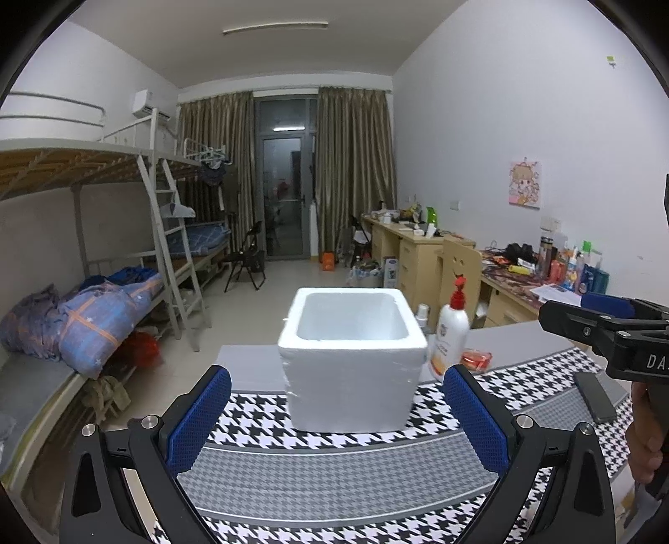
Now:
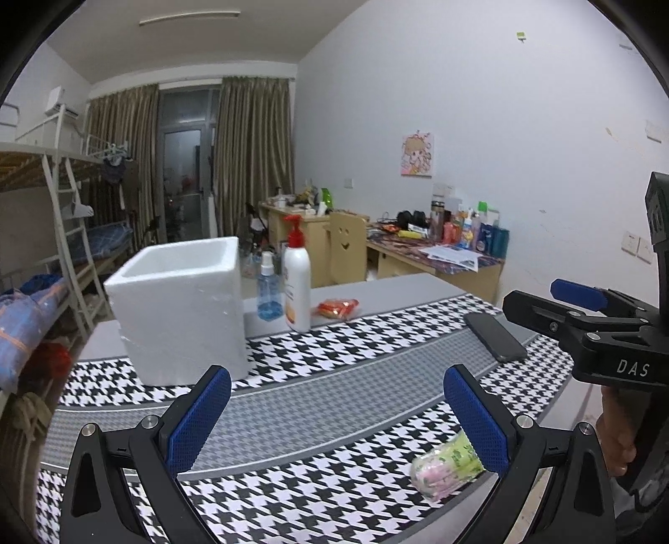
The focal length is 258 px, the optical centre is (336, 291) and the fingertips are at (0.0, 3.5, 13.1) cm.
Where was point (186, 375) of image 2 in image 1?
[346, 425]
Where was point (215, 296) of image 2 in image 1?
[405, 368]
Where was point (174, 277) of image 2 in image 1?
[370, 350]
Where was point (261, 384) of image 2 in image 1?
[417, 436]
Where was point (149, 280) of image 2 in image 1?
[340, 349]
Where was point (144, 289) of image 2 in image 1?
[331, 356]
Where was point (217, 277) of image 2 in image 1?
[412, 352]
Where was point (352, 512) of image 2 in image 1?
out of view
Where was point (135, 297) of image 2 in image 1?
[317, 361]
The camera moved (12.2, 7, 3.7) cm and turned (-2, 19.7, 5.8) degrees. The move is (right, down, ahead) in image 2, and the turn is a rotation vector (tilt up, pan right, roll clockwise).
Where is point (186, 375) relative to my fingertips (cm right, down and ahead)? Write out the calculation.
Same point in image 1: (346, 425)
Lens distortion: too large to triangulate
Depth by eye ≈ 29.0 cm
Right of the camera ≈ -20.2 cm
Down from the camera ≈ 11.3 cm
Offset = (right, down, depth) − fingertips = (-20.2, 11.3, 29.0) − (0.0, 3.5, 13.1) = (-20.2, 7.8, 15.9) cm
Would closing now pinch that exact spot? no
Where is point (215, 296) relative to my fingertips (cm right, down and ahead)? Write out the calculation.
Same point in image 1: (405, 368)
Lens distortion: too large to triangulate
Depth by eye ≈ 26.6 cm
Right of the camera ≈ -13.5 cm
Down from the camera ≈ 0.6 cm
Offset = (right, down, depth) − fingertips = (-13.5, 0.6, 26.6) − (0.0, 3.5, 13.1) = (-13.5, -2.9, 13.5) cm
Would closing now pinch that exact spot? no
